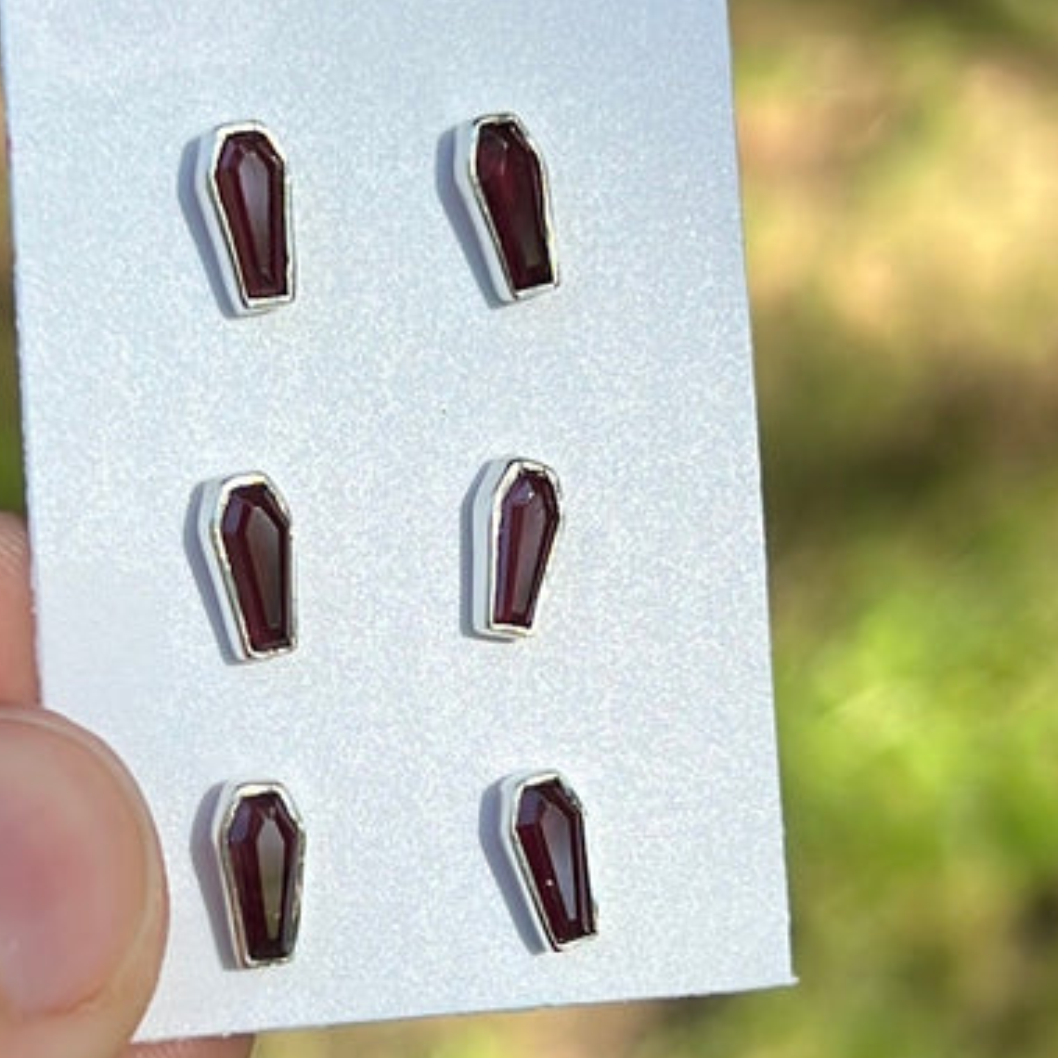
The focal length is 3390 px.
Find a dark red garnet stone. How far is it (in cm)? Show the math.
Position in the image: (516, 201)
Edge pixels: (496, 118), (533, 288)
Size in pixels = √((533 - 496)² + (288 - 118)²) = 174 px
Physical size ≈ 1.0 cm
Depth = focal length × physical size / size in pixels = 3390 × 1.0 / 174 = 19.5 cm
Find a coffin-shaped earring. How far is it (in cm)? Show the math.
Position in the image: (249, 215)
Edge pixels: (232, 123), (263, 313)
Size in pixels = √((263 - 232)² + (313 - 123)²) = 193 px
Physical size ≈ 1.1 cm
Depth = focal length × physical size / size in pixels = 3390 × 1.1 / 193 = 19.3 cm
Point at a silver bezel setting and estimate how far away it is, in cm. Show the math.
Position in the image: (224, 229)
Edge pixels: (226, 123), (257, 313)
Size in pixels = √((257 - 226)² + (313 - 123)²) = 193 px
Physical size ≈ 1.1 cm
Depth = focal length × physical size / size in pixels = 3390 × 1.1 / 193 = 19.3 cm
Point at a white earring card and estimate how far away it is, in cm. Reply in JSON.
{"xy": [405, 460], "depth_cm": 20.3}
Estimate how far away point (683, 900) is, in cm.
20.5
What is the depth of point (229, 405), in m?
0.20
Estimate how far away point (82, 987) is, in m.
0.19
